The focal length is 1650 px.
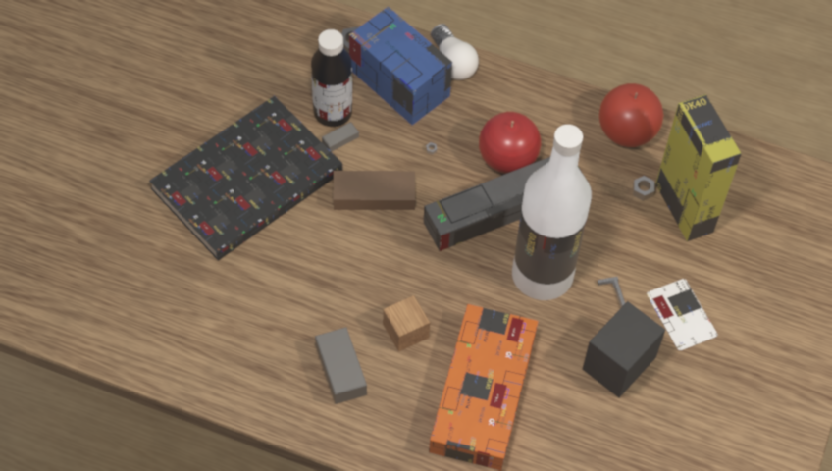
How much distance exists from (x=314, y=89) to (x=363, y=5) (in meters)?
1.256

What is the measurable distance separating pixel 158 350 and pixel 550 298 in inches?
18.80

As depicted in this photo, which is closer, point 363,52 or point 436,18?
point 363,52

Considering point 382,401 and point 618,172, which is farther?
point 618,172

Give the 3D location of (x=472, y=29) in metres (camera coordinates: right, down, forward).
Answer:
(0.112, -0.409, 3.289)

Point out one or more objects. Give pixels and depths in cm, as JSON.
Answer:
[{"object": "card", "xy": [682, 314], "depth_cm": 201.1}, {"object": "block", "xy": [406, 323], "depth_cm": 194.9}]

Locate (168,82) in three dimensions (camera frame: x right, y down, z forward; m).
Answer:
(-0.325, -0.200, 2.167)

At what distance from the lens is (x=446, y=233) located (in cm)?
201.5

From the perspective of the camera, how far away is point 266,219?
6.709ft

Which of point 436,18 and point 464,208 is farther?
point 436,18

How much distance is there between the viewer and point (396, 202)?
6.763 ft

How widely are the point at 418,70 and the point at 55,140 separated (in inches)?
18.65

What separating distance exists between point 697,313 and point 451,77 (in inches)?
17.63

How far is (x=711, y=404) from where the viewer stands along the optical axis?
195.1 cm

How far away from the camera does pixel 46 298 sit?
1999 mm

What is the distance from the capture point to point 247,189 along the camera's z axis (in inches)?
81.19

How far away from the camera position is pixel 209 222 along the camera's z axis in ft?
6.682

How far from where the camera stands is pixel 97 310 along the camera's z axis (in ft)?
6.539
